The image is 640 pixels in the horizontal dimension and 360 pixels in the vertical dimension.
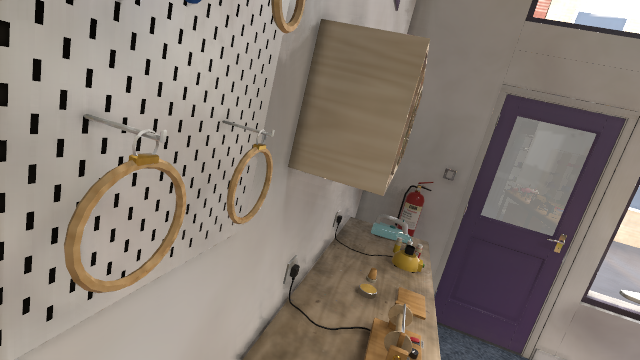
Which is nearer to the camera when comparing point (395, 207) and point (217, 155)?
point (217, 155)

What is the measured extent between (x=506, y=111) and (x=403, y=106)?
2145 mm

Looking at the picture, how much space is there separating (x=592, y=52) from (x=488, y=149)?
0.909 metres

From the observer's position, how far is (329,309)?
123.0cm

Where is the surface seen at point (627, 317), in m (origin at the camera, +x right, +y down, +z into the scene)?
(2.337, 1.045, 2.464)

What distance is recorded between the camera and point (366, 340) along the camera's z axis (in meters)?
1.110

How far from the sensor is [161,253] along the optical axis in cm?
32.3

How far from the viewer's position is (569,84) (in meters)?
2.315

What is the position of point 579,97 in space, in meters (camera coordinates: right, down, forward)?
(1.848, -0.588, 2.309)

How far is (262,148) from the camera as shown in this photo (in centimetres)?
46.9

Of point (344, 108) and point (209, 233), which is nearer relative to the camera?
point (209, 233)

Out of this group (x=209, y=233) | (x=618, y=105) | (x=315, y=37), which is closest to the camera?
(x=209, y=233)

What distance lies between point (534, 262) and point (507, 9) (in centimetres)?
193.7

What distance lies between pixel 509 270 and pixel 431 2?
87.09 inches

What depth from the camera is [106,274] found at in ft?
1.230

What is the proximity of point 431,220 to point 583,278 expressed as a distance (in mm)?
1174

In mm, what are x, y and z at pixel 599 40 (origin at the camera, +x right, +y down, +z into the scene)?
(1922, -959, 2229)

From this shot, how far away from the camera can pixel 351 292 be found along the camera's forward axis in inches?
54.49

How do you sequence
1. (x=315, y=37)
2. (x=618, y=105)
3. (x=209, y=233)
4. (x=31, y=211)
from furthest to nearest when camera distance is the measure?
(x=618, y=105) > (x=315, y=37) > (x=209, y=233) > (x=31, y=211)

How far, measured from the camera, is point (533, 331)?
2640 mm

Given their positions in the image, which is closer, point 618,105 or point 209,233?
point 209,233

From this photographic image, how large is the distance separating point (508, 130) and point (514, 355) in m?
1.843

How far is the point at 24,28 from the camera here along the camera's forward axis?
0.223 metres
